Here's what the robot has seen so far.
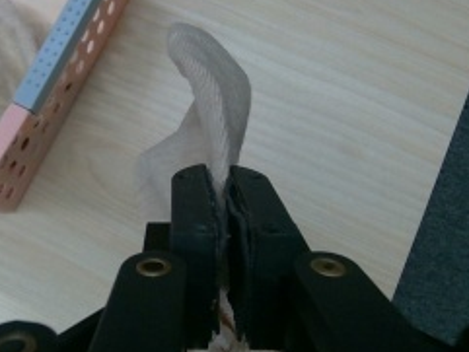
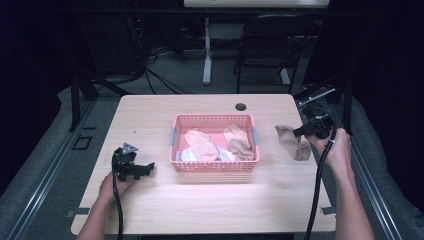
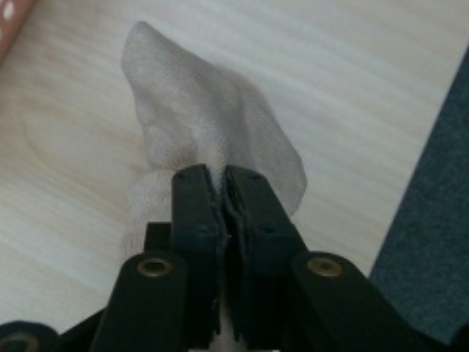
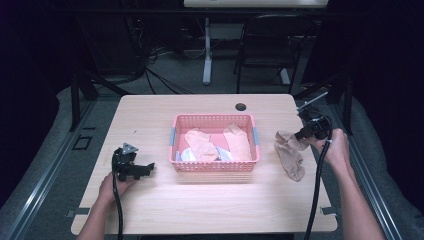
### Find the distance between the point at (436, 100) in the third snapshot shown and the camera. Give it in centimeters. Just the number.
26.2

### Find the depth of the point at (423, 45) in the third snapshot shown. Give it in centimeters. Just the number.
26.3

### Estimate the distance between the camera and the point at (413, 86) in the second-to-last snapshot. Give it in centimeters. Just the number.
26.0

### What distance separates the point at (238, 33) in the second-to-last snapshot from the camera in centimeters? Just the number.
24.7

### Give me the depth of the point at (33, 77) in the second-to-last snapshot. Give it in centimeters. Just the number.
22.7

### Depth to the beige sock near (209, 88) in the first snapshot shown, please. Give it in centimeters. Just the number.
13.0

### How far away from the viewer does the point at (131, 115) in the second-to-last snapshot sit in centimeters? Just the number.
23.3

